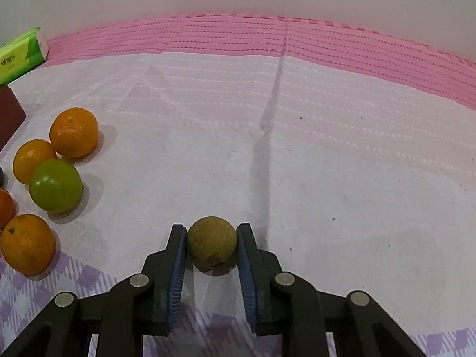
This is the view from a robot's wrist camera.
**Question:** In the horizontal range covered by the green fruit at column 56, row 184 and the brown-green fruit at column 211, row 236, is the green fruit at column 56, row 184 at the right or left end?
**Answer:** Left.

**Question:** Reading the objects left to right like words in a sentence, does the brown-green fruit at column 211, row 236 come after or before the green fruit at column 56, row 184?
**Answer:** After.

